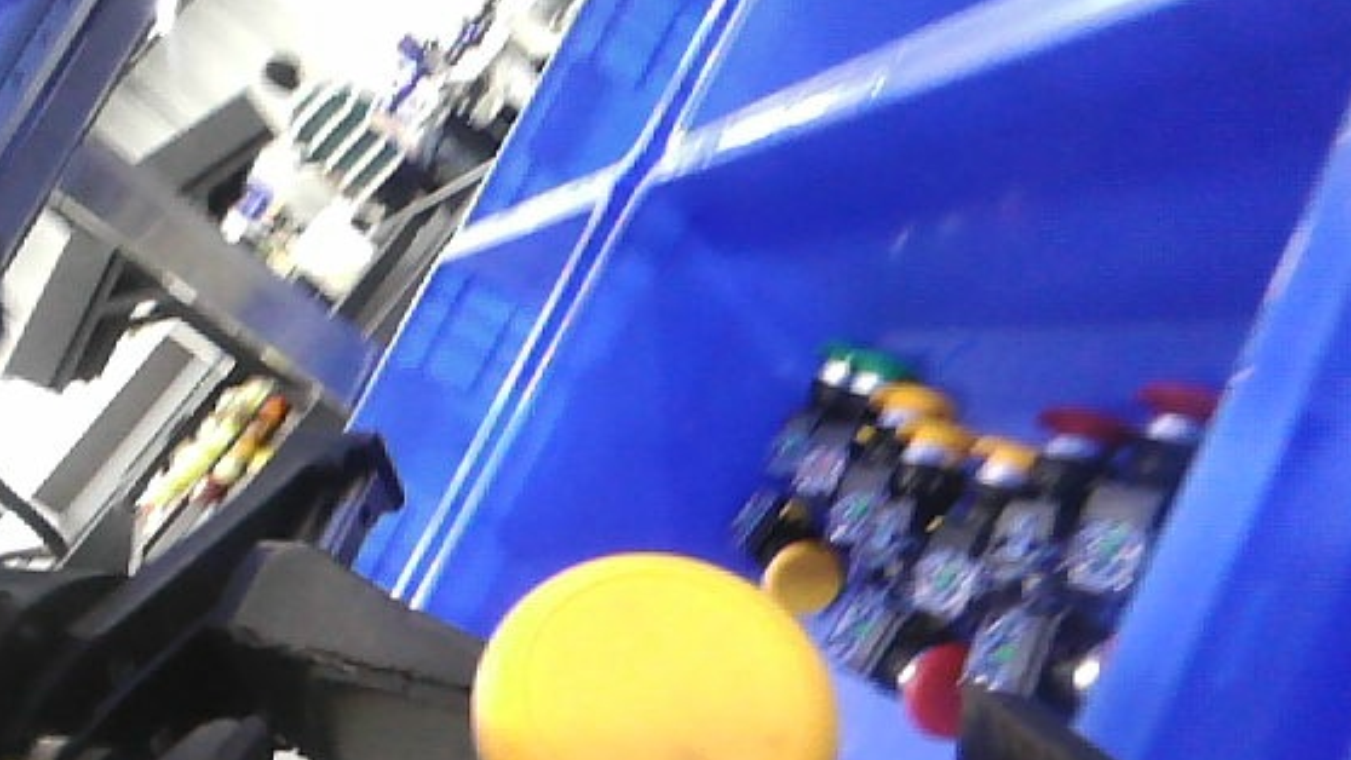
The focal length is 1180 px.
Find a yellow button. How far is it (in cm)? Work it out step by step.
Position in the image: (652, 703)
Opposite edges: (475, 723), (836, 723)
Span in the image = 836 − 475 = 361 px
Physical span ≈ 3.5 cm
Distance = focal length × physical span ÷ span in the image = 1180 × 3.5 ÷ 361 = 11.4 cm
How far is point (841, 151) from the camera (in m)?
0.46
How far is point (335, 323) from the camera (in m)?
0.98
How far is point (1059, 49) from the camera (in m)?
0.34
